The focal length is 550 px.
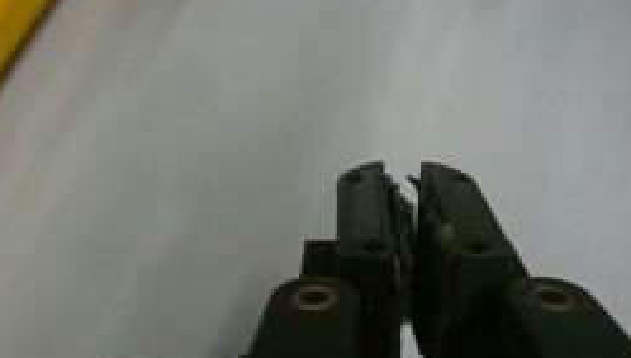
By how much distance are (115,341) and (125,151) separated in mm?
64

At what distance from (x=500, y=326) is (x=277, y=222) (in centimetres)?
11.3

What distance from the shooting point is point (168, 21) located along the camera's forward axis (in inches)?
8.54

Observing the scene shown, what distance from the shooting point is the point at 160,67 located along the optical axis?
0.207 metres

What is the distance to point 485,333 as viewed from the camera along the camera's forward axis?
0.077 meters

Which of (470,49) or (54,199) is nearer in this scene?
(54,199)

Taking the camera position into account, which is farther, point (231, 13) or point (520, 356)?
point (231, 13)

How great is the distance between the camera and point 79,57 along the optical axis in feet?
0.692

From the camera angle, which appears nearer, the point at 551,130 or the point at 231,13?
the point at 551,130

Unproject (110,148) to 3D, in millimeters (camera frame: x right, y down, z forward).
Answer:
(-69, -10, 192)

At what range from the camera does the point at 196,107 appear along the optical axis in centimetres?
19.9

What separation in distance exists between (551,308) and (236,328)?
0.112 meters

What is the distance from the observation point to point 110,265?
6.83 inches

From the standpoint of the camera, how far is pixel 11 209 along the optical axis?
18.3 cm

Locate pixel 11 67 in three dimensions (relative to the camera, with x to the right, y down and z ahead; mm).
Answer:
(-111, -41, 210)

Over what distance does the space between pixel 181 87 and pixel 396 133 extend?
0.079m

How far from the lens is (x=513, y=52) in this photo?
20.4 cm

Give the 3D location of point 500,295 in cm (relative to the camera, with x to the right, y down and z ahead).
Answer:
(2.6, 1.6, 7.5)

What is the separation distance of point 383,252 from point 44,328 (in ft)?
0.425

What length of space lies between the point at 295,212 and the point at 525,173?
0.078 meters

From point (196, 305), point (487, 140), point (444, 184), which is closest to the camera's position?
point (444, 184)

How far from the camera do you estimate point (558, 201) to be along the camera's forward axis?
176 millimetres

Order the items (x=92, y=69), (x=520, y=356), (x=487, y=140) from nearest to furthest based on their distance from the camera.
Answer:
1. (x=520, y=356)
2. (x=487, y=140)
3. (x=92, y=69)
